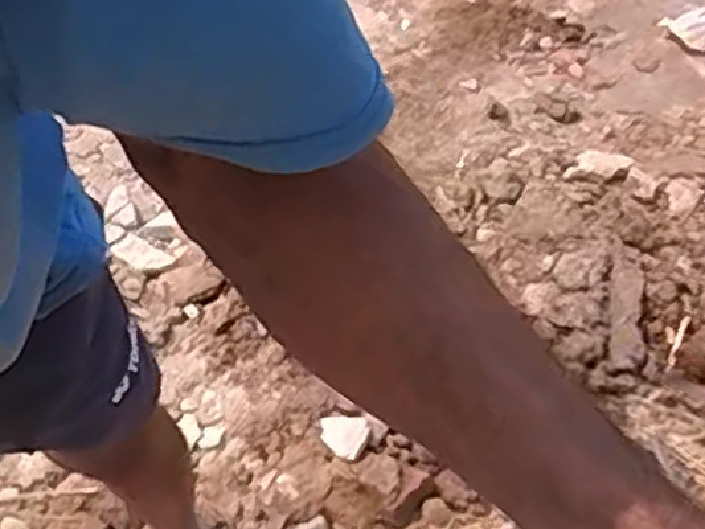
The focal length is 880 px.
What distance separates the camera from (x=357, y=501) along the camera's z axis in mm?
1262

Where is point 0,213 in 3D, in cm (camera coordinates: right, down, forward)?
(-10.9, -1.6, 27.0)

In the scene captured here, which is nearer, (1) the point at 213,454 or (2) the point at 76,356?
(2) the point at 76,356

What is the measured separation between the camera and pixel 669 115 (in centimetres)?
172.2

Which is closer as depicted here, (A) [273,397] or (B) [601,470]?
(B) [601,470]

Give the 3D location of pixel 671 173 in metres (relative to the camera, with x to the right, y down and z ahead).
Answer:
(0.584, -0.166, 1.632)

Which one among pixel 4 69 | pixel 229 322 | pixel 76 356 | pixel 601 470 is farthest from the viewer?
pixel 229 322

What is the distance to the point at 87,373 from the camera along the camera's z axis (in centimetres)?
66.6

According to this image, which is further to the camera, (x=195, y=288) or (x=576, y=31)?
(x=576, y=31)

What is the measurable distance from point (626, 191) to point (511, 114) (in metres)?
0.282

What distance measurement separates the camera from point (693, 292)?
147.8 centimetres

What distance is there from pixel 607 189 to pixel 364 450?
660mm

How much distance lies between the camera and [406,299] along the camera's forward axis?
0.299 m

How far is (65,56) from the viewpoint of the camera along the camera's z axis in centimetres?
22.1

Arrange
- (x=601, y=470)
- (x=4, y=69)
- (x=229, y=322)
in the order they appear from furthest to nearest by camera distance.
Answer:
1. (x=229, y=322)
2. (x=601, y=470)
3. (x=4, y=69)

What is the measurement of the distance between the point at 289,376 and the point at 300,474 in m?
0.166

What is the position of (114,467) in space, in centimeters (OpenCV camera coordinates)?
(-23.4, 20.0, 86.1)

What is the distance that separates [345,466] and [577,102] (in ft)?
2.904

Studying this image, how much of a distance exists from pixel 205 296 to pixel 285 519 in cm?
41.3

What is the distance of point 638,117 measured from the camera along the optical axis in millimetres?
1719

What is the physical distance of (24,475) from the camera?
1305mm

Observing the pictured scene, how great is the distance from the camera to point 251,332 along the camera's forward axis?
143.8 centimetres

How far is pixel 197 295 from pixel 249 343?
13.1cm
